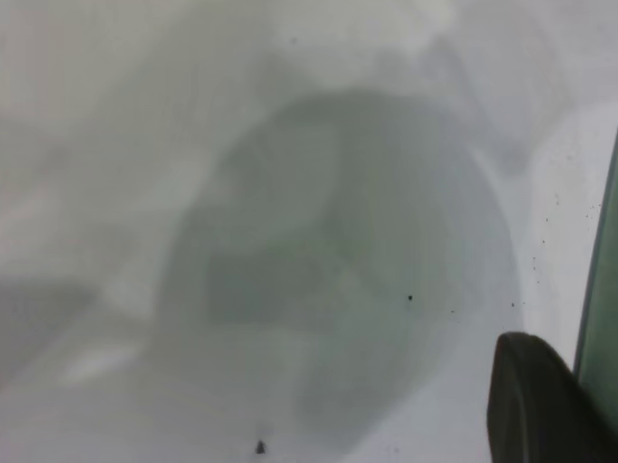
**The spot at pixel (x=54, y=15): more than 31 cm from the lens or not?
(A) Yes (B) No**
B

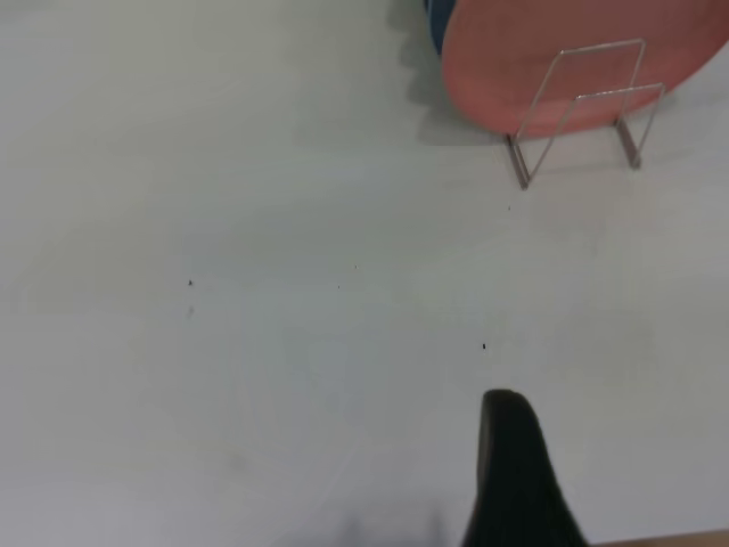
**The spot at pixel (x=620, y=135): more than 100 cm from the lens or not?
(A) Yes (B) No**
B

